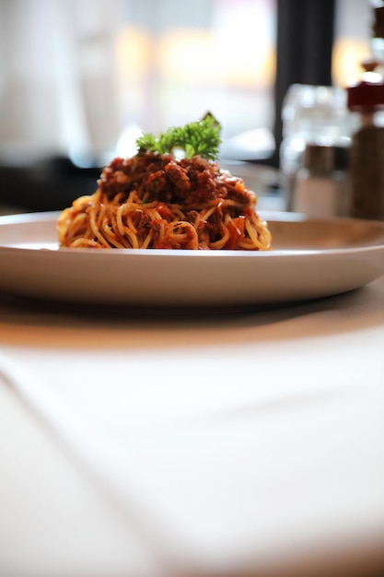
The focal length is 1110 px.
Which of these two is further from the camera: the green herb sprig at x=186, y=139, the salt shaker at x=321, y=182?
the salt shaker
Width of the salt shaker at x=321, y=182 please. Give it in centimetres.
3.9 cm
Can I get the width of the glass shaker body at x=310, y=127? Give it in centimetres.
6.4 cm
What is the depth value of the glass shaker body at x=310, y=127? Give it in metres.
0.982 m
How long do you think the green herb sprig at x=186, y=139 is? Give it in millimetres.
48 mm
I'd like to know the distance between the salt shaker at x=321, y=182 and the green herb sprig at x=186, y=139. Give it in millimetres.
265 mm
